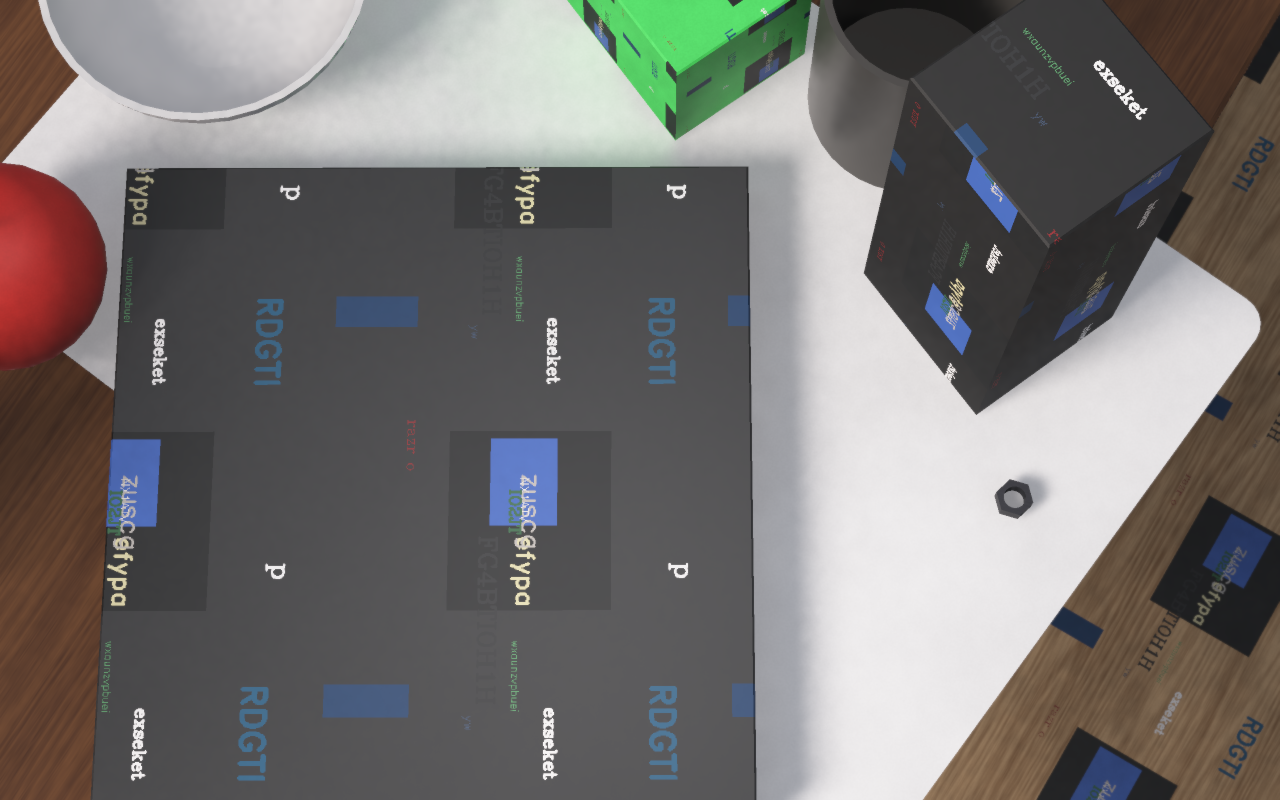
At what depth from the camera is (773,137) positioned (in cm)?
105.2

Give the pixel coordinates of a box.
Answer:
(1028, 190)

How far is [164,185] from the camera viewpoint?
1022 mm

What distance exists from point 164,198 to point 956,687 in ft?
1.193

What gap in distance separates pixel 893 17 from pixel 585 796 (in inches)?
13.57

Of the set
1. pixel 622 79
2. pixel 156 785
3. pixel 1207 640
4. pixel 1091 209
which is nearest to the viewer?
pixel 1091 209

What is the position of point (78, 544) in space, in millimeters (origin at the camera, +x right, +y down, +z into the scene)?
(-219, 56, 1008)

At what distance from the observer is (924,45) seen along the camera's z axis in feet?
3.472

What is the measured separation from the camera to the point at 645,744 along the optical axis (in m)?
0.960

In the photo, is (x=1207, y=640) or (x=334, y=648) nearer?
(x=334, y=648)

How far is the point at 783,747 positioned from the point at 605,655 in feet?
0.256

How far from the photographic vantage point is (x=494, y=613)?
97.4cm

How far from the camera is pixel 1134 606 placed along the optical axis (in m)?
1.935

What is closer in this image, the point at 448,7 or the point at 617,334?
the point at 617,334

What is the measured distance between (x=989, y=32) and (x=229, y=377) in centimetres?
33.2

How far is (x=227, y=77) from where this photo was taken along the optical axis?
105.6 cm

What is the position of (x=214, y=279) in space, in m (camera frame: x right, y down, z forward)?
(-0.166, -0.047, 1.011)

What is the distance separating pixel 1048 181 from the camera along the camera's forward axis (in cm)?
83.4
